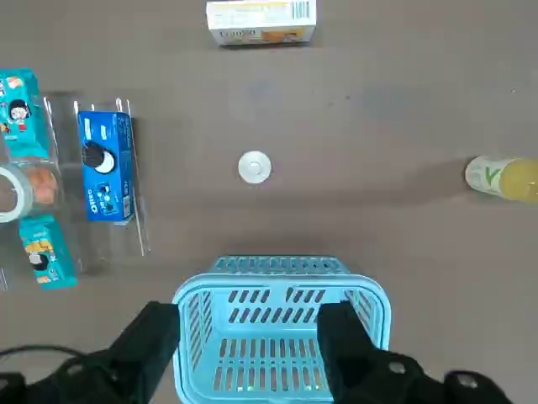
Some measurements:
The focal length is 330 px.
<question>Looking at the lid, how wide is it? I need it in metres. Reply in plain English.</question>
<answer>Looks like 0.062 m.</answer>
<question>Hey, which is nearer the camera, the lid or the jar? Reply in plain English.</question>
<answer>The jar, it seems.</answer>
